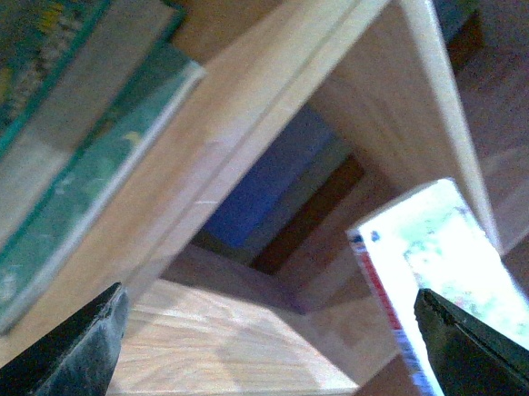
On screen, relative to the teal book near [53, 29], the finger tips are lower.
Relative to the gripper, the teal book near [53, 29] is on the left.
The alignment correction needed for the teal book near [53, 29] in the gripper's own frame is 15.0 centimetres to the left and 6.0 centimetres up.
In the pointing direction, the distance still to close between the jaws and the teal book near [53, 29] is 23.5 centimetres.
